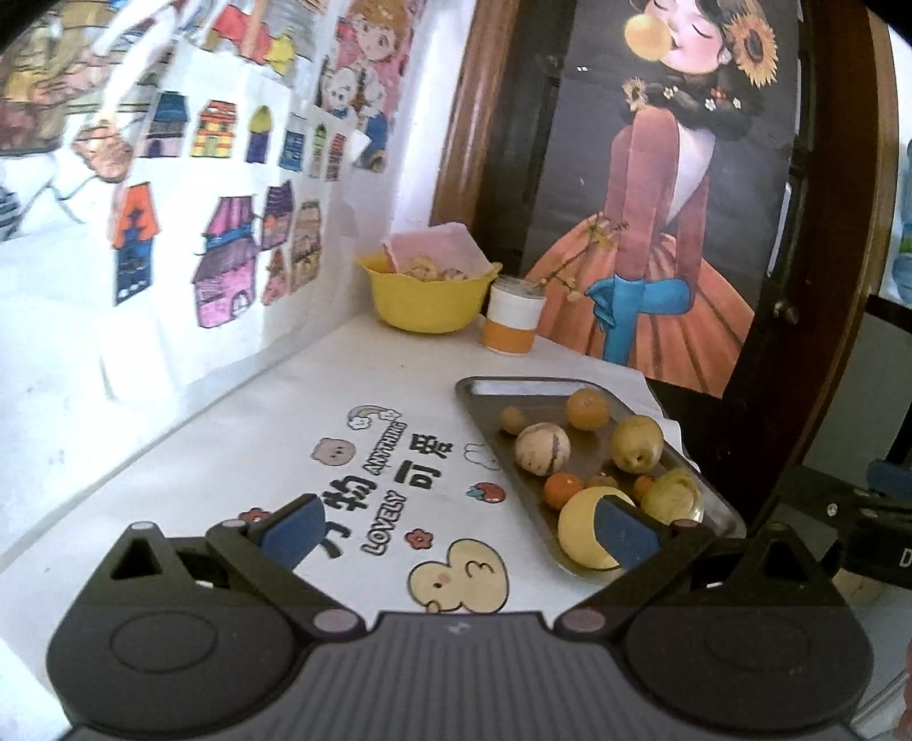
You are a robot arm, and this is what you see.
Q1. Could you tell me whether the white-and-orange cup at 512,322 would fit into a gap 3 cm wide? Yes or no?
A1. No.

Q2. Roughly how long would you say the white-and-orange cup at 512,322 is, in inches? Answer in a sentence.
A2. Tip to tip, the white-and-orange cup at 512,322 measures about 4 in.

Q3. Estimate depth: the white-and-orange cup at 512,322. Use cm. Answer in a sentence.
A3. The depth of the white-and-orange cup at 512,322 is 59 cm.

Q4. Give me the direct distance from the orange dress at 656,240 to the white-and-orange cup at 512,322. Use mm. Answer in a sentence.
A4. The Euclidean distance from the orange dress at 656,240 to the white-and-orange cup at 512,322 measures 494 mm.

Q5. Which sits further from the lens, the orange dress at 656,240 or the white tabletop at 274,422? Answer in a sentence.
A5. In this photo, of the white tabletop at 274,422 and the orange dress at 656,240, the more distant one is the orange dress.

